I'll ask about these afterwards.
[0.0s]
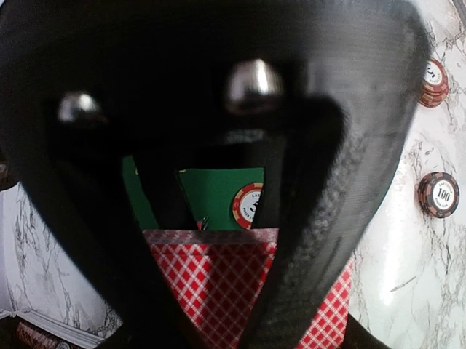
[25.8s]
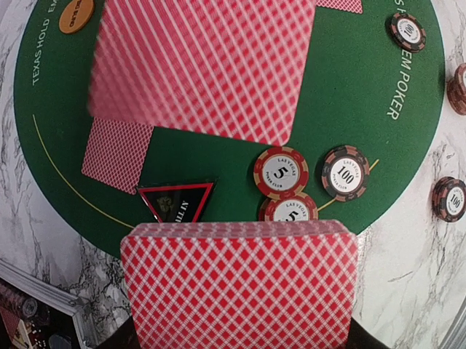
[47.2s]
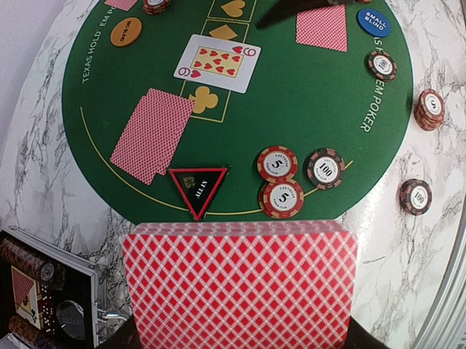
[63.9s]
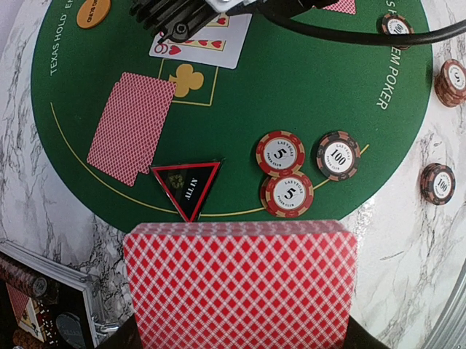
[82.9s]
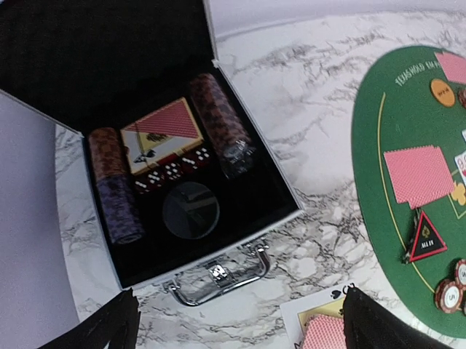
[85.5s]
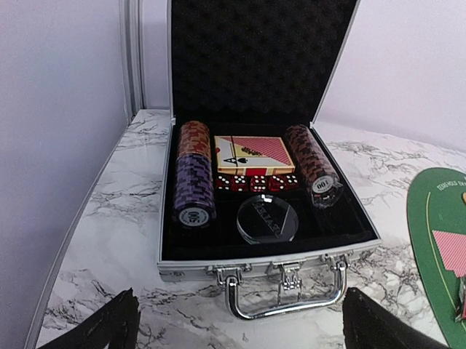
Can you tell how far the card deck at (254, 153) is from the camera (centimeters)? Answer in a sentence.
The camera depth at the card deck at (254, 153) is 29.3 cm.

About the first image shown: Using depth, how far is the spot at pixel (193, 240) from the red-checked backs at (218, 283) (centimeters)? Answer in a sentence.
The vector from the spot at pixel (193, 240) to the red-checked backs at (218, 283) has a length of 1.4 cm.

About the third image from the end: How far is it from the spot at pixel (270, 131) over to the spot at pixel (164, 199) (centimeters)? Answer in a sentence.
In the real scene, the spot at pixel (270, 131) and the spot at pixel (164, 199) are separated by 11.2 cm, point to point.

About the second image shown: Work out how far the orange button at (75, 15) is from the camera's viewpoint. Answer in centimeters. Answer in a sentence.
The distance from the camera to the orange button at (75, 15) is 18.3 cm.

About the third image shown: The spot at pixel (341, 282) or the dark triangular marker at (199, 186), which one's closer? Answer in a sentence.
Between the dark triangular marker at (199, 186) and the spot at pixel (341, 282), the one more in the foreground is the spot at pixel (341, 282).

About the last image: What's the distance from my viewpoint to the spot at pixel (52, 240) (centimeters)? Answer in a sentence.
From where the picture was taken, the spot at pixel (52, 240) is about 20.3 cm away.

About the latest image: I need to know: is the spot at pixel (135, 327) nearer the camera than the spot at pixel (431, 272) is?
yes

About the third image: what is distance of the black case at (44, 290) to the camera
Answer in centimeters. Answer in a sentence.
From where the picture was taken, the black case at (44, 290) is about 24.9 cm away.

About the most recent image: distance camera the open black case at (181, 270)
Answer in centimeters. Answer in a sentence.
The range from the camera to the open black case at (181, 270) is 17.5 cm.

